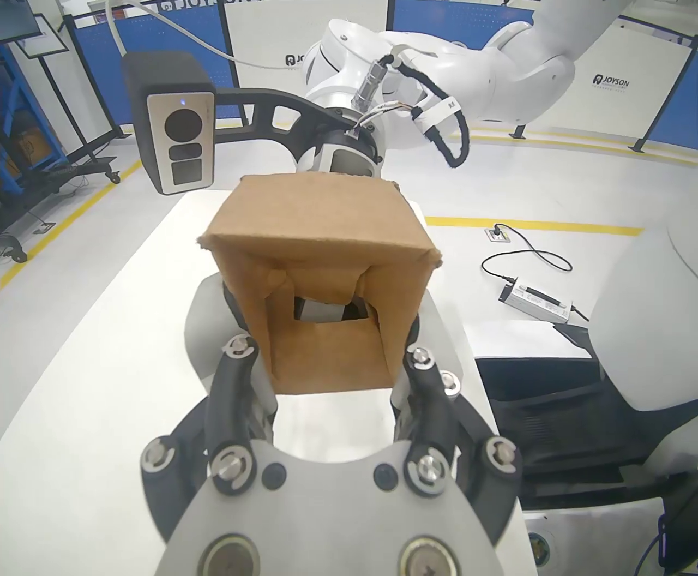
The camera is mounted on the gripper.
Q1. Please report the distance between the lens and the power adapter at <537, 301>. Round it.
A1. 4 feet.

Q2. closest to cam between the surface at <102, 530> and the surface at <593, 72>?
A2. The surface at <102, 530>.

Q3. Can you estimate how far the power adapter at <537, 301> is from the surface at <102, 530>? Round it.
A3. 5 feet.

